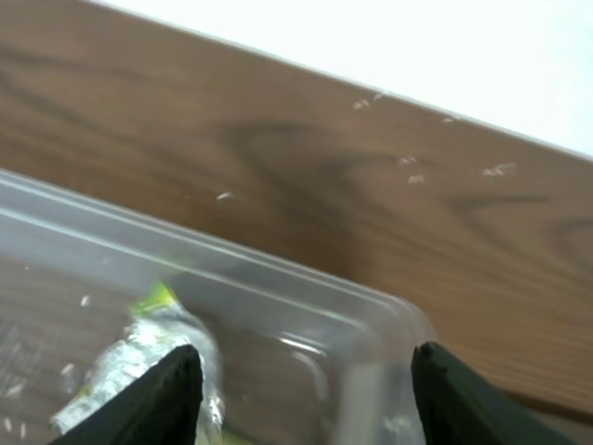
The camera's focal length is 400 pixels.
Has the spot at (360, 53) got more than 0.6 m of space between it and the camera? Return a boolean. false
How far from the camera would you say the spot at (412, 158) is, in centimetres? 34.4 cm
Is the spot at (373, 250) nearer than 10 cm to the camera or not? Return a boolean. false
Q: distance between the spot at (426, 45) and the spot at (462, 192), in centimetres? 12.6 cm
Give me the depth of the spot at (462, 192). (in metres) 0.339 m
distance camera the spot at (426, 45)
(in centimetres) 32.7 cm
